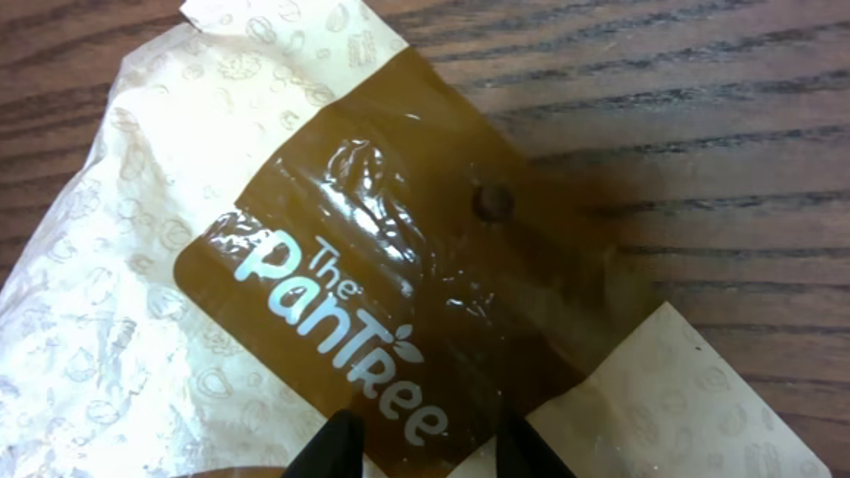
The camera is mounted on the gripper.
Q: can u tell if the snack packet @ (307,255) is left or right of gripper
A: left
